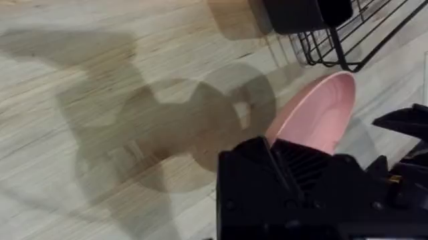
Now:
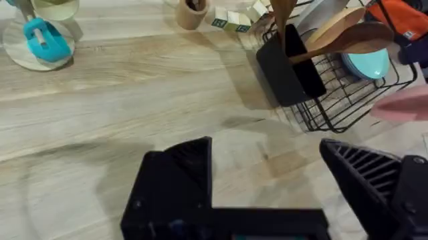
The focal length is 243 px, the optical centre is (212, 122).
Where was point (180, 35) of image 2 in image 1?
out of view
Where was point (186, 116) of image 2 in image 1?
[133, 61]
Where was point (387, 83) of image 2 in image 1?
out of view
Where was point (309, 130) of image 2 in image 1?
[308, 63]
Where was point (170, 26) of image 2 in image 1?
out of view
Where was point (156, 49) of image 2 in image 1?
out of view
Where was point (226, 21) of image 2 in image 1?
out of view
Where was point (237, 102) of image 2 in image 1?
[213, 30]
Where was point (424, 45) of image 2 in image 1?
out of view
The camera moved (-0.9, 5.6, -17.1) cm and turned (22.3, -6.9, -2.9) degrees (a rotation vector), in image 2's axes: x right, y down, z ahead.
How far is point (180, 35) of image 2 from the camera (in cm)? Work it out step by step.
In image 1: out of view, so can't triangulate
Depth by eye ≈ 52.8 cm
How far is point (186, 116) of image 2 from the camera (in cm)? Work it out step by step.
In image 1: (133, 61)
Lens distortion: small
Corrected for the turn = (133, 61) rotated by (-22.3, 6.9, 2.9) degrees = (167, 155)
Shift in y = 155 − 116 = 39 px
Pixels from centre = 155 − 122 = 33 px
Depth = (focal length × move down − pixels from centre × move ahead) / shift = (243 × 5.6 − 33 × (-17.1)) / 39 = (1360.8 − (-564.3)) / 39 = 1925.1 / 39 = 49.4 cm
